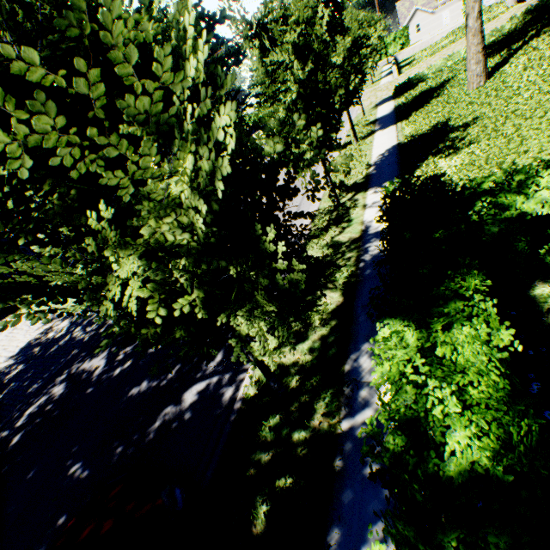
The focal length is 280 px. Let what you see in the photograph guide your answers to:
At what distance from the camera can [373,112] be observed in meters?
20.7

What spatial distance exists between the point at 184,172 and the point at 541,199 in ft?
15.6

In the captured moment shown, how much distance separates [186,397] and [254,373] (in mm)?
1789

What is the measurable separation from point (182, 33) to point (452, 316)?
3.58 meters

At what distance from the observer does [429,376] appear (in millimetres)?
3002

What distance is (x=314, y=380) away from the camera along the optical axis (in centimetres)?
491

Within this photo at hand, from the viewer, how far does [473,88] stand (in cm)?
1315

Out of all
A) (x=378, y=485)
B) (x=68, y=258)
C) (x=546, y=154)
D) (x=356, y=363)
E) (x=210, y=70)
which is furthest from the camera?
(x=68, y=258)

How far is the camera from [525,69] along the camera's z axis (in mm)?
11406

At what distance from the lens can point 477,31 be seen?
39.2 feet

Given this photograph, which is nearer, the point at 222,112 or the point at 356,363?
the point at 222,112

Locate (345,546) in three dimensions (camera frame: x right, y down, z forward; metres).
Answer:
(0.80, 3.08, 3.13)

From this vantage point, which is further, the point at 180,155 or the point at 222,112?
the point at 180,155

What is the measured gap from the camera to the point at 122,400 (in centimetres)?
712

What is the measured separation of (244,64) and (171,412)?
10372mm

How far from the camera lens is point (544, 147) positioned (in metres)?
6.97

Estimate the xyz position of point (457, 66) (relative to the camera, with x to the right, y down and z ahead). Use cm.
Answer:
(1190, -1358, 1792)

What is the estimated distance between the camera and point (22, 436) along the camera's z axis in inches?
309

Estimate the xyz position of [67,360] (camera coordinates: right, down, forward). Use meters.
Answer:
(-7.91, 3.26, 10.48)

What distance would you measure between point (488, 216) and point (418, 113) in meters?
14.3

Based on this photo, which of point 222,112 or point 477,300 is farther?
point 477,300

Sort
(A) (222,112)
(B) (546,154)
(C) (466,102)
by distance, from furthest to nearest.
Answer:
(C) (466,102) > (B) (546,154) > (A) (222,112)

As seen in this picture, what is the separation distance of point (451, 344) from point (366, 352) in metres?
2.30
